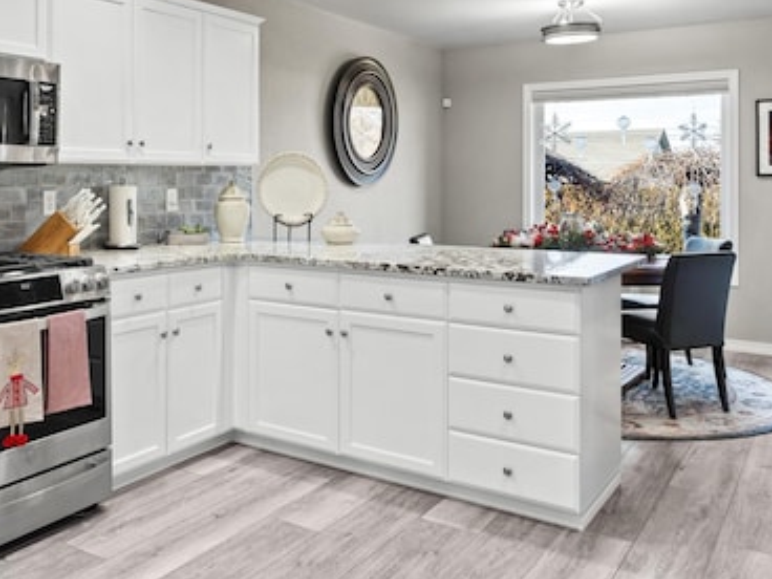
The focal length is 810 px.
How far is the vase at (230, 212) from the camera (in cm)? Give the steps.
Edges: (232, 181), (232, 243)
True size ≈ 32.7 cm
Size in the image = 243 - 181 = 62 px
Distance from the camera = focal length × true size / size in the image = 810 × 32.7 / 62 = 427.2 cm
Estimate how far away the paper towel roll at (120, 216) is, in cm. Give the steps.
Edges: (122, 184), (122, 249)
True size ≈ 30.6 cm
Size in the image = 249 - 184 = 65 px
Distance from the camera = focal length × true size / size in the image = 810 × 30.6 / 65 = 381.3 cm
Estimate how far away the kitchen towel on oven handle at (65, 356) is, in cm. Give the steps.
Edges: (69, 311), (69, 411)
True size ≈ 34.9 cm
Size in the image = 411 - 311 = 100 px
Distance from the camera = focal length × true size / size in the image = 810 × 34.9 / 100 = 282.7 cm
